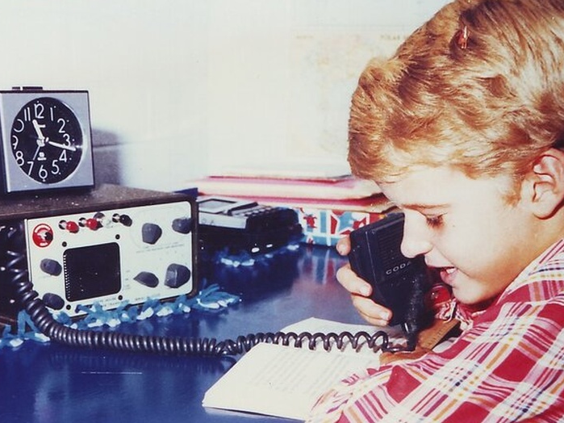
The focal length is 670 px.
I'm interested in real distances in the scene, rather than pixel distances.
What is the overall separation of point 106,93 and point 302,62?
0.55 m

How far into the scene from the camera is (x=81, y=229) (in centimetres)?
103

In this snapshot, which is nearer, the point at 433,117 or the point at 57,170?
the point at 433,117

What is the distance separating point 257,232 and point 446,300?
49 centimetres

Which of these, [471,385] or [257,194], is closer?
[471,385]

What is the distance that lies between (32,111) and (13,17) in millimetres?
301

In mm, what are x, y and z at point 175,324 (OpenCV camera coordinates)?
(-166, 175, 1055)

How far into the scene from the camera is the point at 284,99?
1.87 m

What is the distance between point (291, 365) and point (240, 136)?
3.63ft

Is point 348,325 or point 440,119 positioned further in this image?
point 348,325

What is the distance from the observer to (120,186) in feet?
4.19

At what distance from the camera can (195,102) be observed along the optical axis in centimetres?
185

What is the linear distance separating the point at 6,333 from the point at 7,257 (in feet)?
0.35

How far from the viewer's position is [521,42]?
2.32 feet

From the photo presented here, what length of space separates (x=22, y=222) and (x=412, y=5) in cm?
118

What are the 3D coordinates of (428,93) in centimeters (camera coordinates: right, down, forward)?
(16, -13, 75)

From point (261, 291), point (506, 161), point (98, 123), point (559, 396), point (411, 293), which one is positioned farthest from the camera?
point (98, 123)

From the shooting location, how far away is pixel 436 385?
634mm

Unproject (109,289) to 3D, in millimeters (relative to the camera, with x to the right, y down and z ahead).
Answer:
(-271, 122, 1069)

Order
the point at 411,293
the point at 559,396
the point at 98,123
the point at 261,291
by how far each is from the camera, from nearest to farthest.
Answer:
the point at 559,396 → the point at 411,293 → the point at 261,291 → the point at 98,123

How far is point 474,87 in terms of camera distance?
712mm

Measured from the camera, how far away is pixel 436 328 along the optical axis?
1.04m

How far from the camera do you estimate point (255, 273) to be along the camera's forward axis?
135 centimetres
